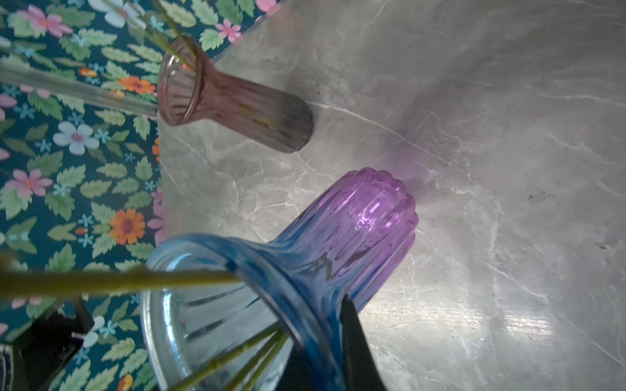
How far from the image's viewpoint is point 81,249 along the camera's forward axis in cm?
61.9

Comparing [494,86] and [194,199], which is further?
[194,199]

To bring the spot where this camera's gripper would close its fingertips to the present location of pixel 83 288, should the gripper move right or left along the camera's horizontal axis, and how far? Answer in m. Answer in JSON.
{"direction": "left", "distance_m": 0.076}

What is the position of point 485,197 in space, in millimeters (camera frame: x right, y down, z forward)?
(206, 9, 278)

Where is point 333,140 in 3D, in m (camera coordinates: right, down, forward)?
(0.020, -0.085, 0.397)

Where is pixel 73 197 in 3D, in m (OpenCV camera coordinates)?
(-0.710, 0.019, 0.620)

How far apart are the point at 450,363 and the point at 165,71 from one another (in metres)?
0.503

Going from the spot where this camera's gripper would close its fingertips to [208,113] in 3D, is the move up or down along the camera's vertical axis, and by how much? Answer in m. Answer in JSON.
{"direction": "up", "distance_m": 0.141}

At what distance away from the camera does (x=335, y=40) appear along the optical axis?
15.77 inches

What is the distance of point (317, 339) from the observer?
6.9 centimetres

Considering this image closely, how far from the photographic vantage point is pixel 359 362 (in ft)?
0.201

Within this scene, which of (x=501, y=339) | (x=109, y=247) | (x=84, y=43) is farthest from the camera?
(x=109, y=247)

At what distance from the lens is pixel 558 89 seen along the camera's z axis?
0.802 feet

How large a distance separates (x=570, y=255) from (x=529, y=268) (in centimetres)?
3.9

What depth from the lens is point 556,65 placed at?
0.245m

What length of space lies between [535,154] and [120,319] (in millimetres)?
1043

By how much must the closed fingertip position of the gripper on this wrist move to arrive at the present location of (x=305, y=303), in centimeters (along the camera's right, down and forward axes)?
(-0.6, -1.5, -2.2)

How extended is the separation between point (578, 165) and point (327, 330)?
32.6cm

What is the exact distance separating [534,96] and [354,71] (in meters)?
0.245

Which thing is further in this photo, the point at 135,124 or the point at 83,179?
the point at 135,124

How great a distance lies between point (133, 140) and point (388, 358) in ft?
3.122

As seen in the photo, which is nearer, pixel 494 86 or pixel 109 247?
pixel 494 86

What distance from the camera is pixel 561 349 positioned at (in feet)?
0.778

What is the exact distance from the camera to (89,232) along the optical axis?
63.6cm

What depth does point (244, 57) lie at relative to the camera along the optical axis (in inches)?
21.04

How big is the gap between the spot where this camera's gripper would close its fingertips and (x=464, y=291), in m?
0.275

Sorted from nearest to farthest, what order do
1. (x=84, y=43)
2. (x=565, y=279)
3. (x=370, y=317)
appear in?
(x=565, y=279), (x=370, y=317), (x=84, y=43)
